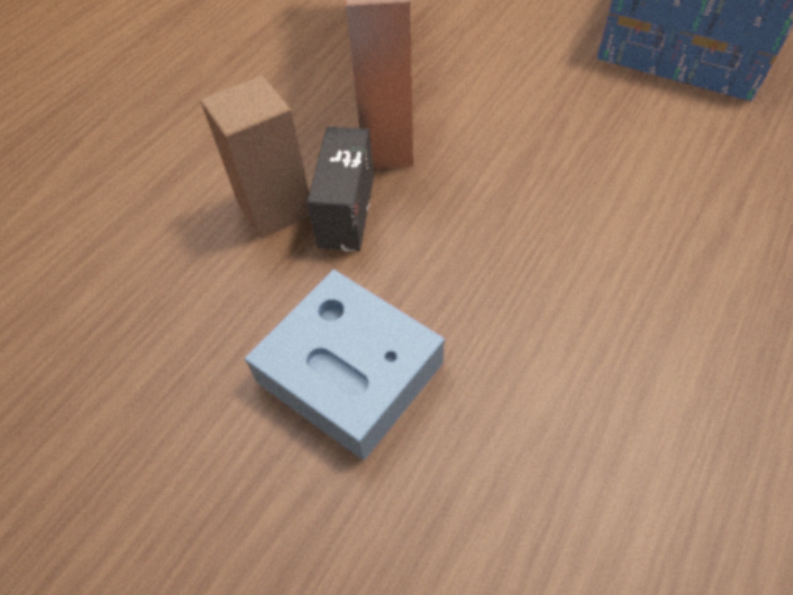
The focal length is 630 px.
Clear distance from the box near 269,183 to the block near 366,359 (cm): 6.3 cm
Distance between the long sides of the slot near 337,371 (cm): 1.3 cm
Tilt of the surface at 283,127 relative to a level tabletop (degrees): 90 deg
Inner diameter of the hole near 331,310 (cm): 1.4 cm
